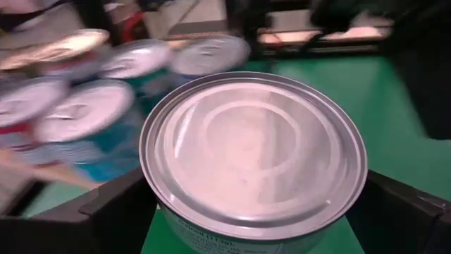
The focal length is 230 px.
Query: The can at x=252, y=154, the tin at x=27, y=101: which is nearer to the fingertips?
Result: can
